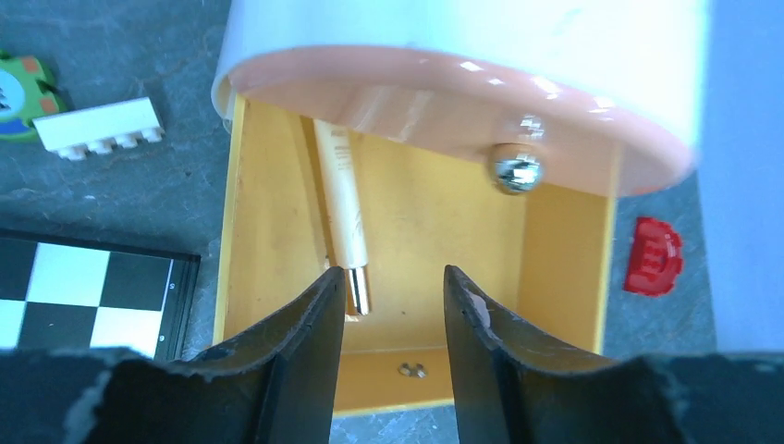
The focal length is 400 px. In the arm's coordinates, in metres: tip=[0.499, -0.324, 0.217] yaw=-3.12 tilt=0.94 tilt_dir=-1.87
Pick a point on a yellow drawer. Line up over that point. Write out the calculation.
Yellow drawer: pixel (529, 242)
Spot straight below the gripper: (328, 252)
Error right in the picture ≈ 0.148 m
Error up in the picture ≈ 0.003 m
Picture right, in the arm's axes = (cos(yaw), sin(yaw)) = (cos(-3.12), sin(-3.12)) = (-1.000, -0.022)
Picture up, in the arm's axes = (-sin(yaw), cos(yaw)) = (0.022, -1.000)
Move = error right · picture right + error up · picture up = 0.148 · (-1.000, -0.022) + 0.003 · (0.022, -1.000) = (-0.148, -0.006) m
New position = tip + move = (0.499, -0.324) + (-0.148, -0.006) = (0.351, -0.330) m
Distance to move = √((-0.148)² + (-0.006)²) = 0.148 m
Lined up before moving (within 0.02 m)? 0.148 ≥ 0.02, so no
